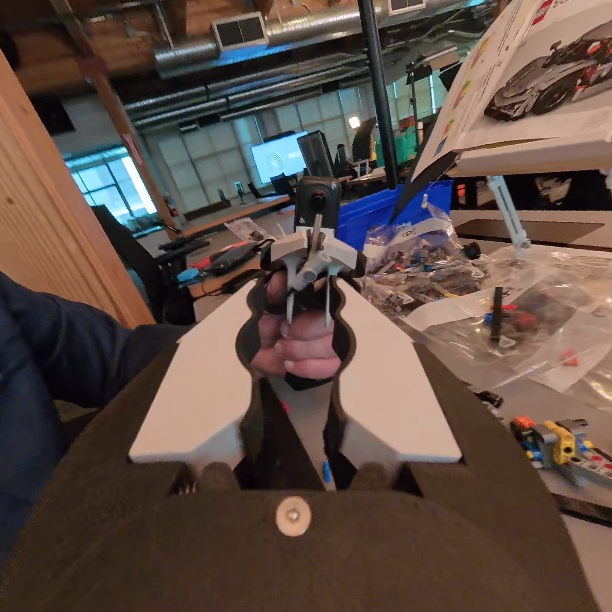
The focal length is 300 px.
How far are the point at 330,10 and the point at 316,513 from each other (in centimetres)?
582.9

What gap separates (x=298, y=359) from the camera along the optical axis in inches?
9.86

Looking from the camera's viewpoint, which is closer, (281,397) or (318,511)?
(318,511)

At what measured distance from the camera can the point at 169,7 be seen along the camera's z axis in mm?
3687

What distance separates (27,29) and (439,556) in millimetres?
5274

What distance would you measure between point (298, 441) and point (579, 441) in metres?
0.204

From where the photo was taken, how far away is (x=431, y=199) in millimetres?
693

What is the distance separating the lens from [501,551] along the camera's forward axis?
0.046m

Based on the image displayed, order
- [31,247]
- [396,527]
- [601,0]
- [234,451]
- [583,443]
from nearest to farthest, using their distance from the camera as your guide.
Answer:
[396,527] → [234,451] → [583,443] → [601,0] → [31,247]

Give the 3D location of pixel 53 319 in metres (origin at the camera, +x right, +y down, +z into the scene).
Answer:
(-0.281, 0.016, 0.322)

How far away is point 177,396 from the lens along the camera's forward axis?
7.3 cm

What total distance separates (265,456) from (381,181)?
10.613 feet

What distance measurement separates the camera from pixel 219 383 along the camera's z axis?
7.7cm

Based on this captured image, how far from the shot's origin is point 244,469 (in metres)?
0.251

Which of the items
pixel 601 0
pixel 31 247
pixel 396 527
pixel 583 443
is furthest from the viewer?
pixel 31 247

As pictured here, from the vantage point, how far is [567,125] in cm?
31.0

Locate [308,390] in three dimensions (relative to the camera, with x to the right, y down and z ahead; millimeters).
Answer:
(2, 100, 349)

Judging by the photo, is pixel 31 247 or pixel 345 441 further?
pixel 31 247

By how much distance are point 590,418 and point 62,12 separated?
16.516 ft

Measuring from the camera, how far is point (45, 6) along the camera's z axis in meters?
3.147

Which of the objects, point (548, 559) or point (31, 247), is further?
point (31, 247)

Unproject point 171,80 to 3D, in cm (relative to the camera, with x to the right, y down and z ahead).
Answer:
(-219.2, -364.6, 482.3)

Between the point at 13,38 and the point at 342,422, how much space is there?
232.40 inches
